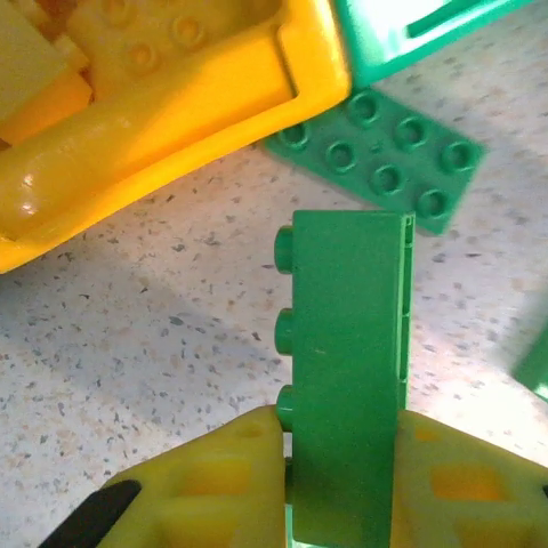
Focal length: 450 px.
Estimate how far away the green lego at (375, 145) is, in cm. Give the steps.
Real size ≈ 3.1 cm
Edge pixels: (352, 192), (397, 103)
Size in pixels = √((397 - 352)² + (192 - 103)²) = 100 px
Depth = focal length × real size / size in pixels = 450 × 3.1 / 100 = 13.9 cm
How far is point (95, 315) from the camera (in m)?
0.161
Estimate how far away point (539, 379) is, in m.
0.145
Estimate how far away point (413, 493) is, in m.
0.061
